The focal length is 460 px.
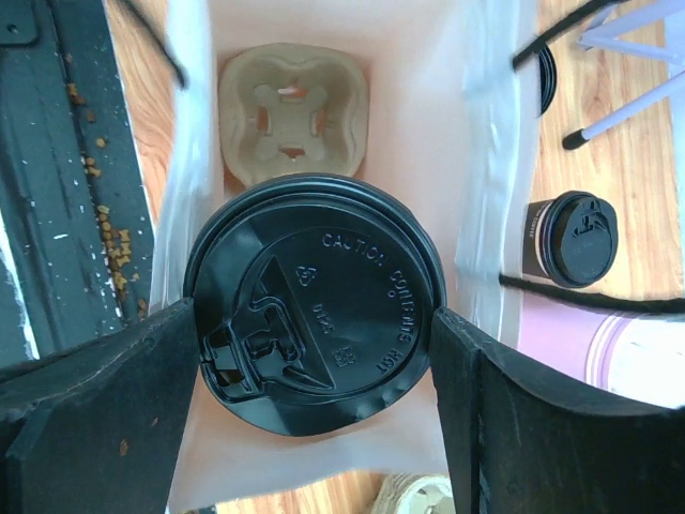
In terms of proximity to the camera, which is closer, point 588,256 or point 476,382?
point 476,382

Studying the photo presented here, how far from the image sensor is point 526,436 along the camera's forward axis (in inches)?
2.87

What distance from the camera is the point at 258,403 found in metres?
0.15

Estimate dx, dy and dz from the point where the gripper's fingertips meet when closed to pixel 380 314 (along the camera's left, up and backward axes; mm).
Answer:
(-21, 0, 9)

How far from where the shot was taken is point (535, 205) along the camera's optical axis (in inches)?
17.46

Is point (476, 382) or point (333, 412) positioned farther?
point (333, 412)

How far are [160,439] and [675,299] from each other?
777 millimetres

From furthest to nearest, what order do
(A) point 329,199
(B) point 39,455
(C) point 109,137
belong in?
(C) point 109,137 > (A) point 329,199 > (B) point 39,455

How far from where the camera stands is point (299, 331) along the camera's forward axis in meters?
0.14

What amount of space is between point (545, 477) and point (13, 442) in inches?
2.93

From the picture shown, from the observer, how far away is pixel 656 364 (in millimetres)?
401

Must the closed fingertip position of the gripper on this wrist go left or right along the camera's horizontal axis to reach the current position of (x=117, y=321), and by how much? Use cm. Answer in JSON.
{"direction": "left", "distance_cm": 17.0}

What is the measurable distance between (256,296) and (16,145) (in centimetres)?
29.6

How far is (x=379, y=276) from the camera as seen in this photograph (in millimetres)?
138

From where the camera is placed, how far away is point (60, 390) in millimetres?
76

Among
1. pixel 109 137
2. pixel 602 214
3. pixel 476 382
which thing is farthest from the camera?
pixel 602 214

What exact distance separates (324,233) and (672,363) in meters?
0.41

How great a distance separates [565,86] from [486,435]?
0.58 m

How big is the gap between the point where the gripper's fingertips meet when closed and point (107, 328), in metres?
0.28

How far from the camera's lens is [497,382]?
0.281 feet

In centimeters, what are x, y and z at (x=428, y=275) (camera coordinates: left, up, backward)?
(-2.6, -0.6, -14.1)

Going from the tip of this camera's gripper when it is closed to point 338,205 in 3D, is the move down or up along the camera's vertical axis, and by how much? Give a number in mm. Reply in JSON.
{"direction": "up", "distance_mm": 32}

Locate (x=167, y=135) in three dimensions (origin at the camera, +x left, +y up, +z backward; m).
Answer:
(0.143, 0.099, -0.370)

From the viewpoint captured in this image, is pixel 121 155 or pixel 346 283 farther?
pixel 121 155

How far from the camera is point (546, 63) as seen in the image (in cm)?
48.6

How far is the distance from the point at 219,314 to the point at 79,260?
266 millimetres

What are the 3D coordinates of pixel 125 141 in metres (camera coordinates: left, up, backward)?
(0.175, 0.093, -0.365)
